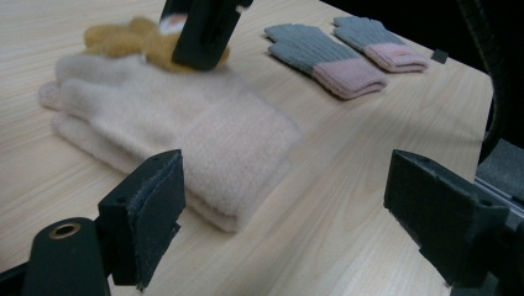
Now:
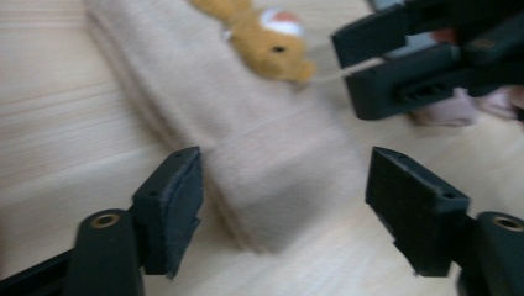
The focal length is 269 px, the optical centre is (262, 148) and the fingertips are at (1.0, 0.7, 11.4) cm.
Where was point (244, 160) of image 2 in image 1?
[191, 154]
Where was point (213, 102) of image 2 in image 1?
[153, 120]
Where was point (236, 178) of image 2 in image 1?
[190, 169]
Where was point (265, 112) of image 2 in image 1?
[196, 112]
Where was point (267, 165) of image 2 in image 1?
[211, 151]
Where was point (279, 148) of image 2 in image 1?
[218, 135]
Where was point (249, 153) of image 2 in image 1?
[194, 147]
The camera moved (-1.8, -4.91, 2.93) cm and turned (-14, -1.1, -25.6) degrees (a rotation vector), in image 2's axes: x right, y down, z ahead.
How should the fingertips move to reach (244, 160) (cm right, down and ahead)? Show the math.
In image 1: (191, 154)
Lens distortion: small
Without the rotation = (191, 154) rotated by (14, 1.1, 25.6) degrees = (213, 58)
Shift in y = 58 - 160 = -102 px
Pixels from centre = 58 - 148 = -90 px
Depth = (focal length * move down - pixels from centre * move ahead) / shift = (269 * (-4.91) - (-90) * 2.93) / (-102) = (-1320.79 - (-263.7)) / (-102) = -1057.09 / (-102) = 10.4 cm
Right of the camera = (x - centre x) * depth / focal length = (244 - 262) * 10.4 / 269 = -0.7 cm
Down from the camera = (y - centre y) * depth / focal length = (160 - 148) * 10.4 / 269 = 0.5 cm
Offset = (right, down, depth) - fingertips = (-0.7, 0.5, 10.4) - (1.0, 0.7, 11.4) = (-1.7, -0.2, -1.0) cm
Is that point where the fingertips would close? yes
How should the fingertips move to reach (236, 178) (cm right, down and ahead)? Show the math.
In image 1: (190, 169)
Lens distortion: small
Without the rotation = (190, 169) rotated by (14, 1.1, 25.6) degrees = (206, 72)
Shift in y = 72 - 178 = -106 px
Pixels from centre = 72 - 148 = -76 px
Depth = (focal length * move down - pixels from centre * move ahead) / shift = (269 * (-4.91) - (-76) * 2.93) / (-106) = (-1320.79 - (-222.68)) / (-106) = -1098.11 / (-106) = 10.4 cm
Right of the camera = (x - centre x) * depth / focal length = (236 - 262) * 10.4 / 269 = -1.0 cm
Down from the camera = (y - centre y) * depth / focal length = (178 - 148) * 10.4 / 269 = 1.2 cm
Offset = (right, down, depth) - fingertips = (-1.0, 1.2, 10.4) - (1.0, 0.7, 11.4) = (-2.0, 0.5, -1.0) cm
Is that point where the fingertips would close? yes
